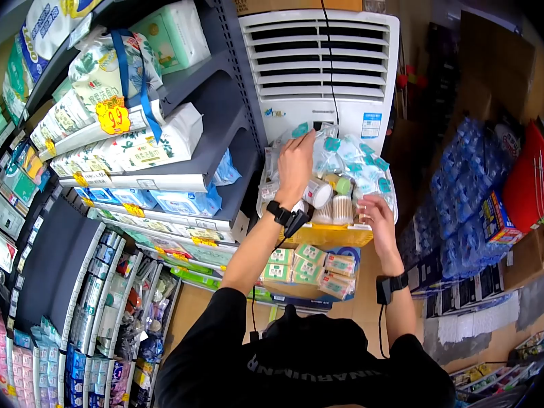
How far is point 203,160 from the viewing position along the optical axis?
0.412 meters

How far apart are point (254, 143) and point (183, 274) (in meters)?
1.257

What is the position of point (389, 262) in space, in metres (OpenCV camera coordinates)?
(0.266, 0.133, 0.410)

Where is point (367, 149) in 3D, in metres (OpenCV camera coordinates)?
(0.286, -0.160, 0.566)

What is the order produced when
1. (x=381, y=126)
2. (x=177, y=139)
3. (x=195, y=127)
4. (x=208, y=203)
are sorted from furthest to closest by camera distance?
(x=381, y=126) → (x=208, y=203) → (x=195, y=127) → (x=177, y=139)

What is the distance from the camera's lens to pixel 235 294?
0.387 m

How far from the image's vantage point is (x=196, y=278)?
4.446ft

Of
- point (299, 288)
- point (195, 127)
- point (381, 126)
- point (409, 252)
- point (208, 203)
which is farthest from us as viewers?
point (409, 252)

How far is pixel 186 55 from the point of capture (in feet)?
1.042

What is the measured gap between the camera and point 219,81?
460 millimetres

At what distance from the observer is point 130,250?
125.6 cm

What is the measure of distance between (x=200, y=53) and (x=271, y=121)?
14.22 inches

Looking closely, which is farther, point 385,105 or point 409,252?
point 409,252

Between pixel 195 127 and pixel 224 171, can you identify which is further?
pixel 224 171

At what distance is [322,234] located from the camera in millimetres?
830

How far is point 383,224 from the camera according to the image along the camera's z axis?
1.362ft

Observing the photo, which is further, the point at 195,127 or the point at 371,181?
the point at 371,181

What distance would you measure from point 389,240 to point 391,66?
47.1cm

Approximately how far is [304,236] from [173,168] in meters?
0.573

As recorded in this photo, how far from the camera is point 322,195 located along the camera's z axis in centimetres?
57.5

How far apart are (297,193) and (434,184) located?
3.623ft

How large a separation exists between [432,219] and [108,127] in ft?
5.078

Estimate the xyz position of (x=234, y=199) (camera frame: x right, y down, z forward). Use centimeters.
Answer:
(-10.3, -1.3, 57.5)
